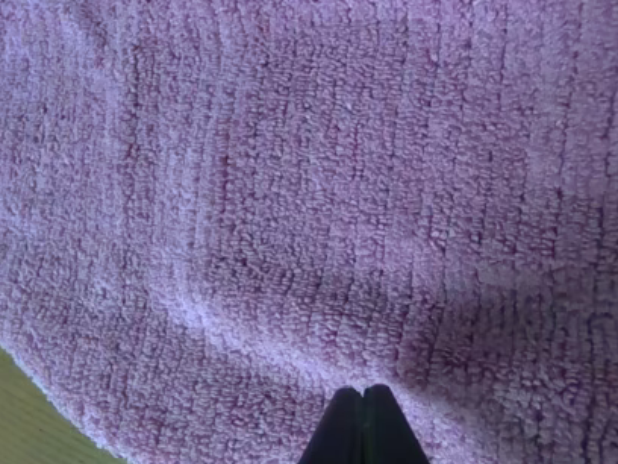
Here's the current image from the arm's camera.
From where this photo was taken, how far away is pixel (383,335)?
111 millimeters
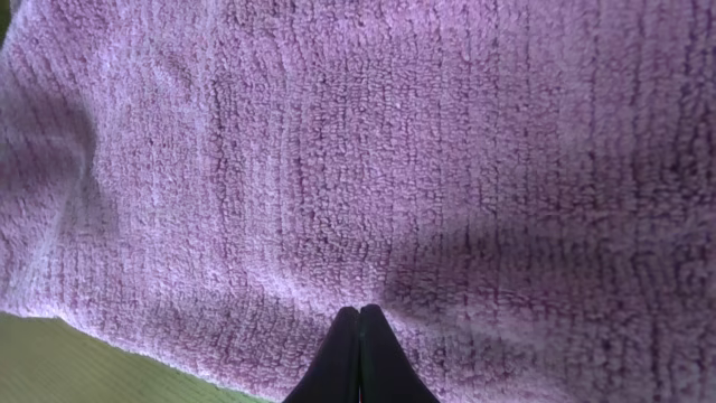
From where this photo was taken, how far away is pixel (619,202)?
82 millimeters
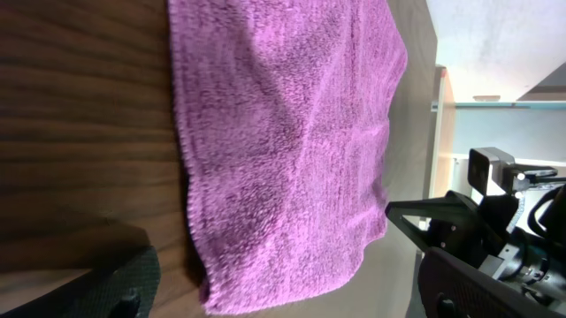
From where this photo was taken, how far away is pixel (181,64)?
100 millimeters
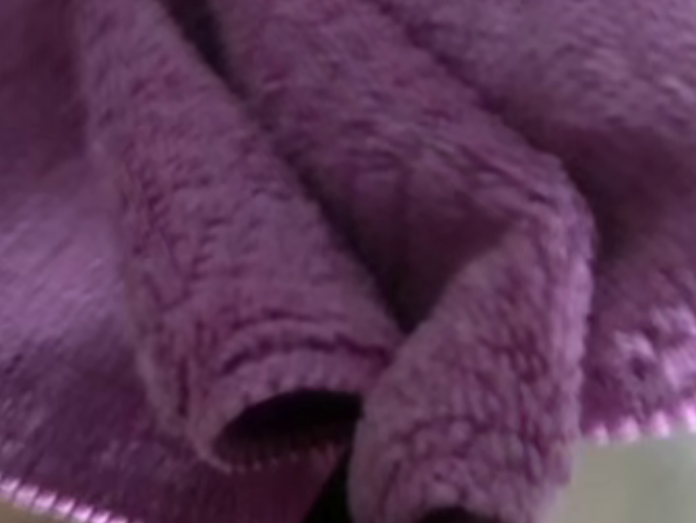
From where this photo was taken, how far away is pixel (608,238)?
108 millimeters
